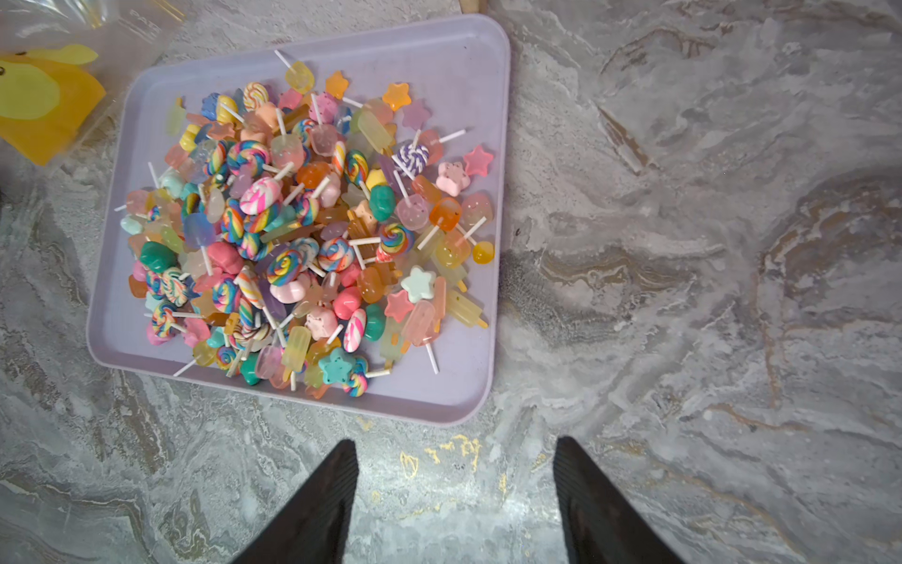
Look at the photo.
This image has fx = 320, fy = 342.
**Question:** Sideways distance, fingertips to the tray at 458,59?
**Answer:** Right by 3 millimeters.

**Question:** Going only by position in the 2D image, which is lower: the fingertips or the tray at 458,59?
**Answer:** The fingertips.

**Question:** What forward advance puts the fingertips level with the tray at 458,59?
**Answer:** 219 millimeters.

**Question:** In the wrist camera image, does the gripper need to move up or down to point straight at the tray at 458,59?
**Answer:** Up.

